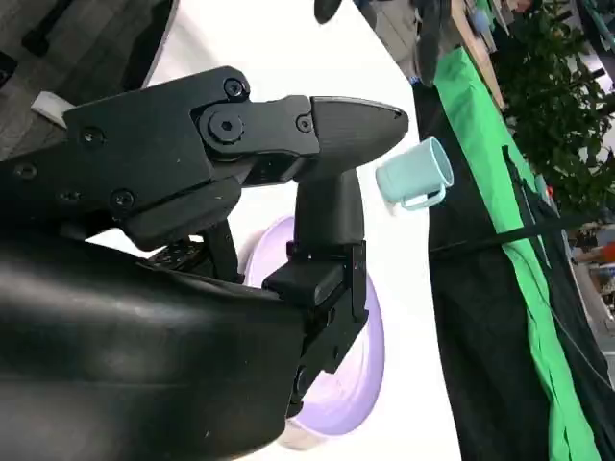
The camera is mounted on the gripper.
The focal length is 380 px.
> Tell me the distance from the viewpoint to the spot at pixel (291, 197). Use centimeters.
37.4
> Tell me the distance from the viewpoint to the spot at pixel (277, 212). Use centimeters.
35.2
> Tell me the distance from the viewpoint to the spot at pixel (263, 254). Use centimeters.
30.5
